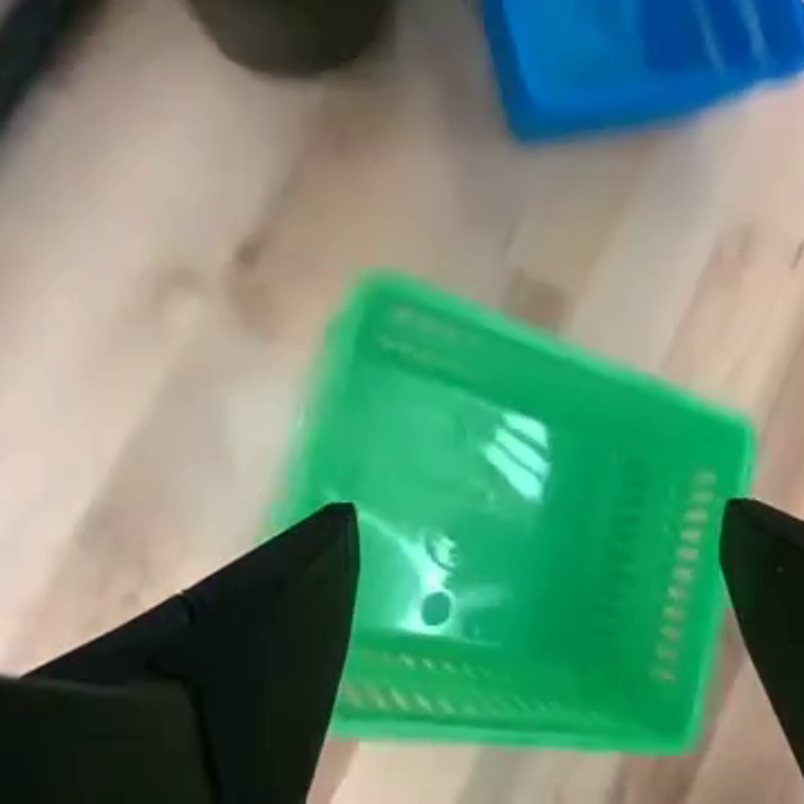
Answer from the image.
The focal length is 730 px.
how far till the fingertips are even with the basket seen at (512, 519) ~16.7 cm.
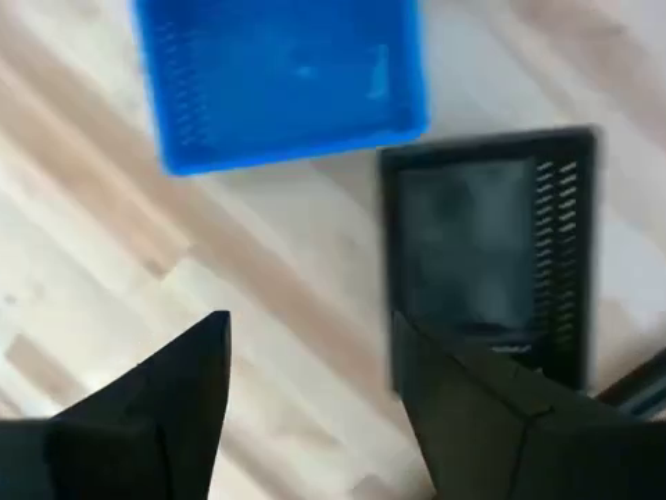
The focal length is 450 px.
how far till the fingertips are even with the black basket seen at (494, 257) ~17.4 cm.
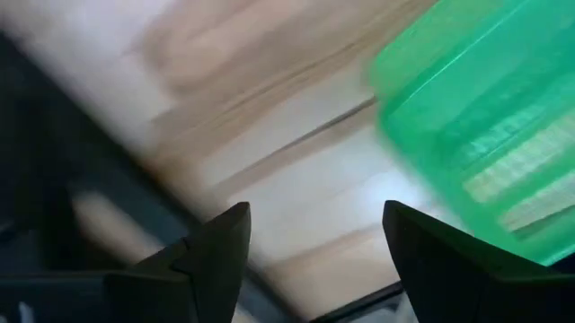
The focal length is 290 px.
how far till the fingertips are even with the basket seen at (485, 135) ~6.2 cm.
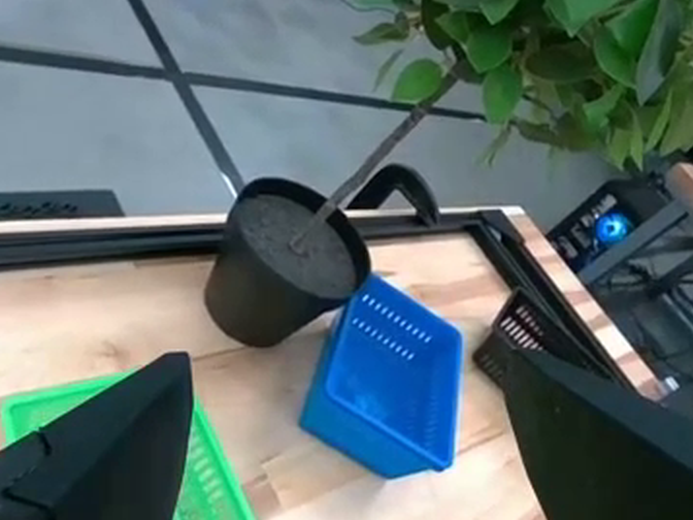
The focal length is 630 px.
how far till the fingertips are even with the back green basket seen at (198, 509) ~21.8 cm.
